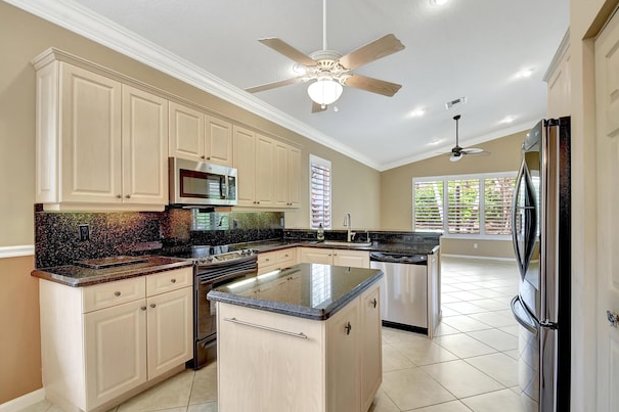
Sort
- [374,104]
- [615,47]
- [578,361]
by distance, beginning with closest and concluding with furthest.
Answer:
[615,47]
[578,361]
[374,104]

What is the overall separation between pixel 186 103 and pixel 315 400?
2588 mm

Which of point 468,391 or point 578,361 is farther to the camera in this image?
point 468,391

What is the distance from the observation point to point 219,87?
3.42m

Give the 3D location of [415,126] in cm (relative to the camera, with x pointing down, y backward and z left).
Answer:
(-165, -610, -219)

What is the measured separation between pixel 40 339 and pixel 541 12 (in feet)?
17.1

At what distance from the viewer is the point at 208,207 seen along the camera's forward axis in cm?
302

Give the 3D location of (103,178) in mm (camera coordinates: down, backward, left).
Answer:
(-198, -2129, 1481)

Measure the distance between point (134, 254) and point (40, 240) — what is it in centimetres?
68

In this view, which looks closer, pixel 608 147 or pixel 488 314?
pixel 608 147

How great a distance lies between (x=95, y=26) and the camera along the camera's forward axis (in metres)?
2.30

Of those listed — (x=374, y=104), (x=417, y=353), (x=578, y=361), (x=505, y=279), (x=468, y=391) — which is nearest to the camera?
(x=578, y=361)

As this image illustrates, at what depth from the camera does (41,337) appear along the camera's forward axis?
2042mm

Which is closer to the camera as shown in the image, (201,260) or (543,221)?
(543,221)

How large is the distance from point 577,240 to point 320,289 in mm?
1237

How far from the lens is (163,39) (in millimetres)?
2608

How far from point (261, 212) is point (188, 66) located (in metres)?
1.98

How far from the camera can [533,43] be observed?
141 inches

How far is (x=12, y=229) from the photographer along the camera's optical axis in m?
1.93

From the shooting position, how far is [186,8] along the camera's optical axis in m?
2.28

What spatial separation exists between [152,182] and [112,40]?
3.97 feet

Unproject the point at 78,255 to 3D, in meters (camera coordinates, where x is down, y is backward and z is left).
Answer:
(0.37, -2.25, 1.76)

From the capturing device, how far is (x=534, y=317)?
168cm
